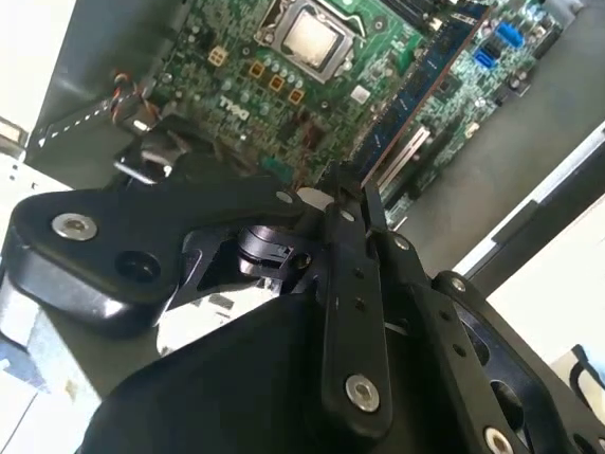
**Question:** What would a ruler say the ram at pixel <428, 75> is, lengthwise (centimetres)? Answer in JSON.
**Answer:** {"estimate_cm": 6.9}

